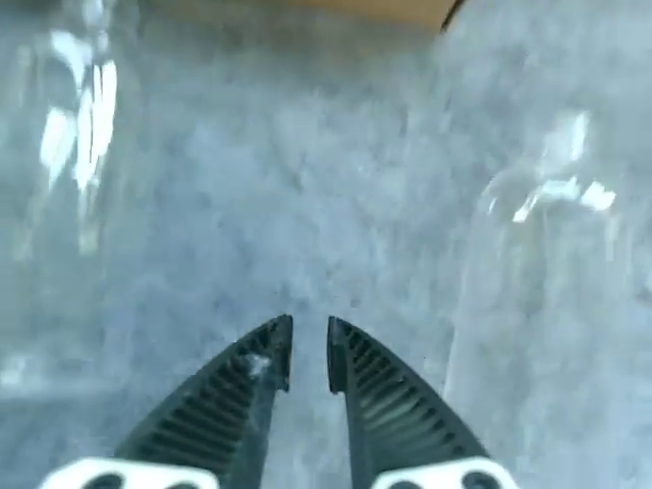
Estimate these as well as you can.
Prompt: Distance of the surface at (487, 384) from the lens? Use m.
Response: 0.140 m

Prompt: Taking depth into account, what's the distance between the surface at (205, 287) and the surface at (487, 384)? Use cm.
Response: 9.0 cm

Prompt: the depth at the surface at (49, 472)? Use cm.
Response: 12.1 cm

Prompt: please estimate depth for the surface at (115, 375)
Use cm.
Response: 12.7 cm

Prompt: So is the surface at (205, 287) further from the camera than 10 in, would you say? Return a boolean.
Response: false

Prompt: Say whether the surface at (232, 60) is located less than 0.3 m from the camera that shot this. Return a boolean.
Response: true

